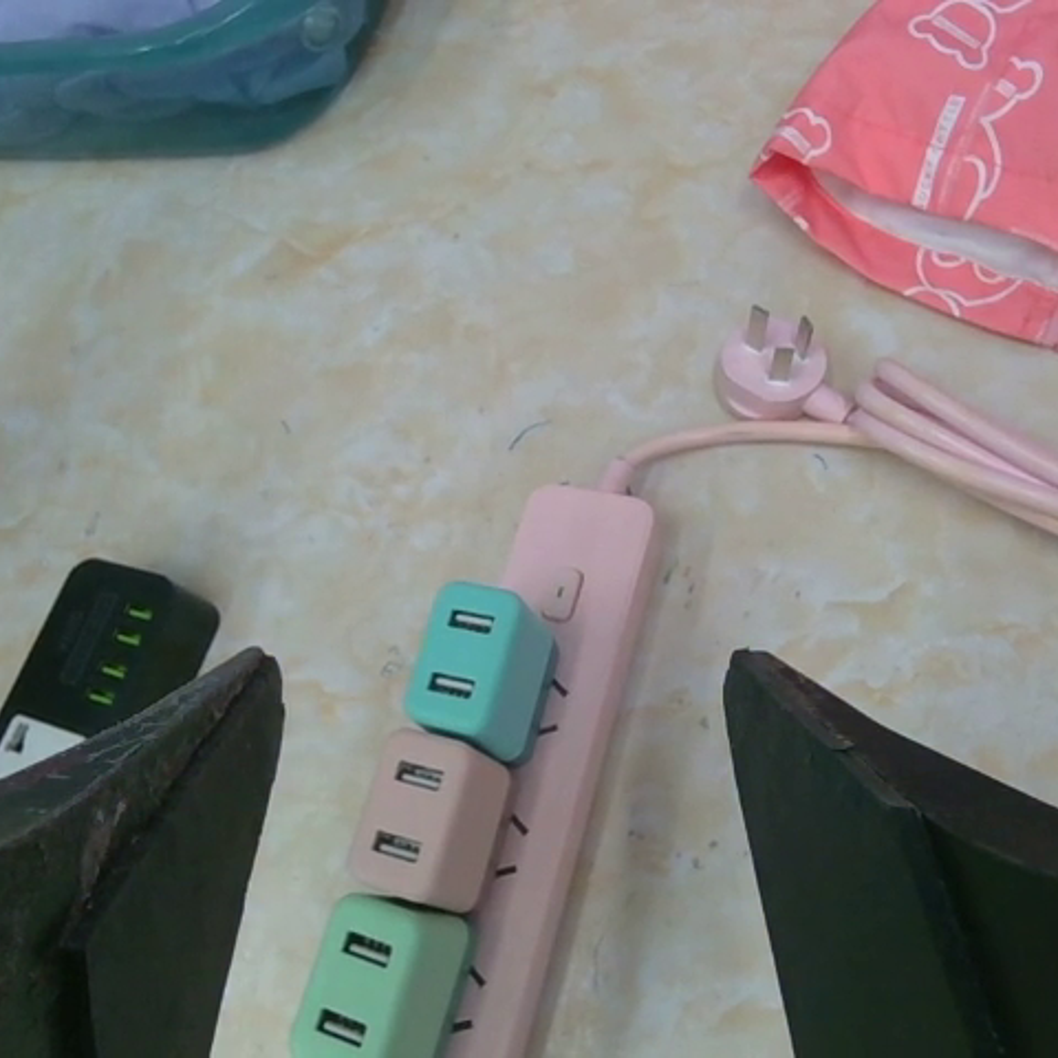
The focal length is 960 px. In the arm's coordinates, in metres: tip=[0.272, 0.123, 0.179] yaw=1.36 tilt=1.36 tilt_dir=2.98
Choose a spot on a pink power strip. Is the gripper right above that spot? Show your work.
Pink power strip: at (583, 563)
Where the gripper would land: (649, 850)
Offset right in the picture ≈ -0.012 m
Offset up in the picture ≈ 0.084 m
Picture right, in the arm's axes = (cos(yaw), sin(yaw)) = (cos(1.36), sin(1.36)) = (0.209, 0.978)
Picture up, in the arm's axes = (-sin(yaw), cos(yaw)) = (-0.978, 0.209)
Move = offset right × picture right + offset up × picture up = -0.012 × (0.209, 0.978) + 0.084 × (-0.978, 0.209) = (-0.085, 0.006) m
Goal = tip + move = (0.272, 0.123) + (-0.085, 0.006) = (0.187, 0.129) m
Length of the move = √((-0.085)² + 0.006²) = 0.085 m
Lined up (within 0.02 m)? 0.085 ≥ 0.02, so no
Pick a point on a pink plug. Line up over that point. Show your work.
Pink plug: at (770, 364)
Where the gripper would land: (649, 850)
Offset right in the picture ≈ 0.055 m
Offset up in the picture ≈ 0.156 m
Picture right, in the arm's axes = (cos(yaw), sin(yaw)) = (cos(1.36), sin(1.36)) = (0.209, 0.978)
Picture up, in the arm's axes = (-sin(yaw), cos(yaw)) = (-0.978, 0.209)
Move = offset right × picture right + offset up × picture up = 0.055 × (0.209, 0.978) + 0.156 × (-0.978, 0.209) = (-0.141, 0.086) m
Goal = tip + move = (0.272, 0.123) + (-0.141, 0.086) = (0.131, 0.209) m
Length of the move = √((-0.141)² + 0.086²) = 0.165 m
Already lined up (within 0.02 m)? 0.165 ≥ 0.02, so no
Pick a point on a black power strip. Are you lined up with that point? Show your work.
Black power strip: at (126, 633)
Where the gripper would land: (649, 850)
Offset right in the picture ≈ -0.176 m
Offset up in the picture ≈ 0.076 m
Picture right, in the arm's axes = (cos(yaw), sin(yaw)) = (cos(1.36), sin(1.36)) = (0.209, 0.978)
Picture up, in the arm's axes = (-sin(yaw), cos(yaw)) = (-0.978, 0.209)
Move = offset right × picture right + offset up × picture up = -0.176 × (0.209, 0.978) + 0.076 × (-0.978, 0.209) = (-0.111, -0.156) m
Goal = tip + move = (0.272, 0.123) + (-0.111, -0.156) = (0.161, -0.033) m
Length of the move = √((-0.111)² + (-0.156)²) = 0.191 m
Lined up (within 0.02 m)? 0.191 ≥ 0.02, so no
